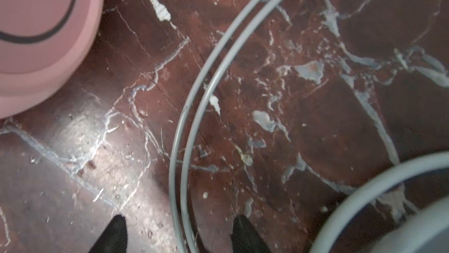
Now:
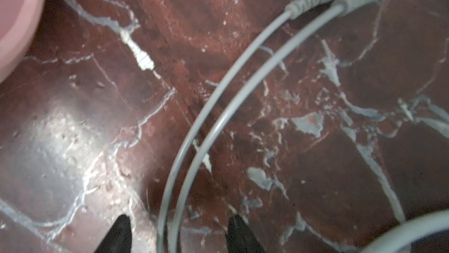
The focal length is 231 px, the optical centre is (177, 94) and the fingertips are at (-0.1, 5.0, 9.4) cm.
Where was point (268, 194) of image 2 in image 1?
[271, 136]
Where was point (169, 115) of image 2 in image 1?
[183, 62]
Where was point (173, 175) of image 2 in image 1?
[184, 116]
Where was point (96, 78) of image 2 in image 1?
[119, 28]
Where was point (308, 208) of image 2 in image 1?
[308, 149]
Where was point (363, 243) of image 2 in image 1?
[359, 183]
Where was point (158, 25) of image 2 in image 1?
out of view
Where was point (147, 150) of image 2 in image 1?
[162, 93]
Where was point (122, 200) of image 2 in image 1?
[138, 139]
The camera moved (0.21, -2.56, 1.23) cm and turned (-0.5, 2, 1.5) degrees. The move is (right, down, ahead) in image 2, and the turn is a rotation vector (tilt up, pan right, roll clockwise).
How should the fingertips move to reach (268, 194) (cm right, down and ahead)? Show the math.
Match in image 1: (271, 136)
Lens distortion: small
Without the rotation = (271, 136) rotated by (0.5, -2, -1.5) degrees = (263, 131)
Shift in y = 131 − 194 = -63 px
Pixels from centre = 131 − 94 = 37 px
Depth = (focal length × move down − pixels from centre × move ahead) / shift = (231 × (-2.56) − 37 × 1.23) / (-63) = (-591.36 − 45.51) / (-63) = -636.87 / (-63) = 10.1 cm
Right of the camera ≈ 3.9 cm
Down from the camera ≈ 4.1 cm
Offset = (right, down, depth) − fingertips = (3.9, 4.1, 10.1) − (-0.1, 5.0, 9.4) = (4.0, -0.9, 0.7) cm
Between the fingers? maybe
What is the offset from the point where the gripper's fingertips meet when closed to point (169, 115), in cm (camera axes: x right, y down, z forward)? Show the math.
Match in image 1: (183, 62)
Lens distortion: small
Without the rotation = (183, 62) rotated by (0.5, -2, -1.5) degrees = (174, 60)
Shift in y = 60 − 115 = -55 px
Pixels from centre = 60 − 94 = -34 px
Depth = (focal length × move down − pixels from centre × move ahead) / shift = (231 × (-2.56) − (-34) × 1.23) / (-55) = (-591.36 − (-41.82)) / (-55) = -549.54 / (-55) = 10.0 cm
Right of the camera = (x − centre x) × depth / focal length = (169 − 177) × 10.0 / 231 = -0.3 cm
Down from the camera = (y − centre y) × depth / focal length = (115 − 94) × 10.0 / 231 = 0.9 cm
Offset = (right, down, depth) − fingertips = (-0.3, 0.9, 10.0) − (-0.1, 5.0, 9.4) = (-0.2, -4.1, 0.6) cm
Between the fingers? no
